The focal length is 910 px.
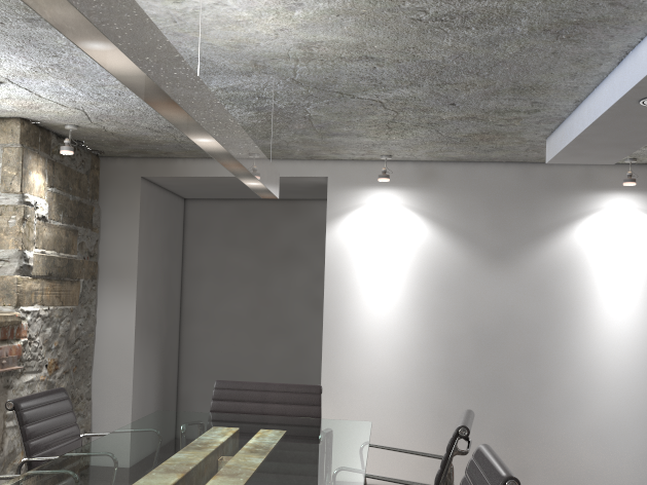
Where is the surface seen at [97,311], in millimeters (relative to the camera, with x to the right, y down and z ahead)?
(-1565, 480, 6214)

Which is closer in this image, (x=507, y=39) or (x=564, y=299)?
(x=507, y=39)

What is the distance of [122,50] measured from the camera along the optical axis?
1.59 metres

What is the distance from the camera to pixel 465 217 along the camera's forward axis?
608 cm

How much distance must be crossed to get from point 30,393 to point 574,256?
3.50 m

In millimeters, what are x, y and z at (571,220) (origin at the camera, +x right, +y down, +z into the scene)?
(1598, -141, 6032)

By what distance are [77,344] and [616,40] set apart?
153 inches

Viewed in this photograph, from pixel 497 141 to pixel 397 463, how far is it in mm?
2206

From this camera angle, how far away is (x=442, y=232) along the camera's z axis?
20.0 ft

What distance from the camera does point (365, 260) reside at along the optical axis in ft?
20.0

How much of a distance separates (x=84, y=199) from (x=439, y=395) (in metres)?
2.66

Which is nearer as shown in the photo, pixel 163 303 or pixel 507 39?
pixel 507 39

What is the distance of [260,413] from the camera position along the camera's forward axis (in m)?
3.89

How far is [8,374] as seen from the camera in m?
4.74

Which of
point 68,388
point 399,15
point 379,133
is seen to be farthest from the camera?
point 68,388

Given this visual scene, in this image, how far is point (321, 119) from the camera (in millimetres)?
4816

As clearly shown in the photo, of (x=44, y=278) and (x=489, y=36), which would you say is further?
(x=44, y=278)

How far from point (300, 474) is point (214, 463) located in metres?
0.27

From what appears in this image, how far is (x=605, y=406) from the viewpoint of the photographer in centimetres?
594

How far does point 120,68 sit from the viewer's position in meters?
1.70

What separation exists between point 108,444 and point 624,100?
7.59 ft

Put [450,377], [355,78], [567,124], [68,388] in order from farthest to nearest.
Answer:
[450,377] → [68,388] → [567,124] → [355,78]

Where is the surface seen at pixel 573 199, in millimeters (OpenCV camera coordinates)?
(1613, -274, 6040)
